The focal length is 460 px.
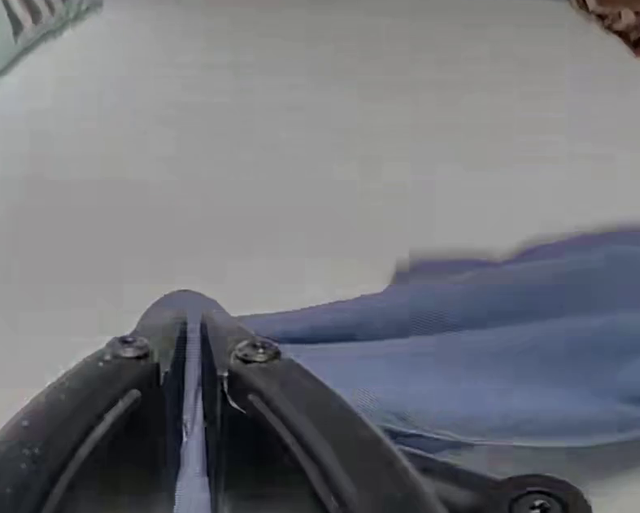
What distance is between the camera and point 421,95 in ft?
1.83

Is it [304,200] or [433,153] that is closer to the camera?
[304,200]

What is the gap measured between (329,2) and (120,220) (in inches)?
26.26

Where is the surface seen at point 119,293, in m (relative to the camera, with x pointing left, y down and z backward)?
(0.143, 0.032, -0.319)

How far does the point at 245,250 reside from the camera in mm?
361

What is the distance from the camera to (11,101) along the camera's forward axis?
19.15 inches

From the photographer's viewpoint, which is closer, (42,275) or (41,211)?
(42,275)

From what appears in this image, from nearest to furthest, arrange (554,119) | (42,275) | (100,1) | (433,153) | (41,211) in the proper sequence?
(42,275) < (41,211) < (433,153) < (554,119) < (100,1)

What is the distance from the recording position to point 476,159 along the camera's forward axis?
1.538ft

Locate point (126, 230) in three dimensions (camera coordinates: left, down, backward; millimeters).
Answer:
(159, -17, -362)

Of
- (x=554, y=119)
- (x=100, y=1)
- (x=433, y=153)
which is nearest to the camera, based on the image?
(x=433, y=153)

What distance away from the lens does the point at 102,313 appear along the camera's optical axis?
0.997 feet

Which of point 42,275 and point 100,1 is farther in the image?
point 100,1

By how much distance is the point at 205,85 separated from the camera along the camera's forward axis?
0.54 meters

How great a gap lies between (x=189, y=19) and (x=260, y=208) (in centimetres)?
51.5

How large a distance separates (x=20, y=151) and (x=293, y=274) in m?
0.33

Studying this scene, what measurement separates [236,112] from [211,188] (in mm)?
138

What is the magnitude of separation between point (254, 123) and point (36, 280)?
0.28 meters

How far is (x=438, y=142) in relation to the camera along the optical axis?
48.6cm

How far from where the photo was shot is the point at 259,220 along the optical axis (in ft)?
1.26

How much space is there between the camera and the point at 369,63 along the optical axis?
0.61 metres

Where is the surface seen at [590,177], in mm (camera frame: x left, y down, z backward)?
(-300, -65, -460)

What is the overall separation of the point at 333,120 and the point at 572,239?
28.1cm
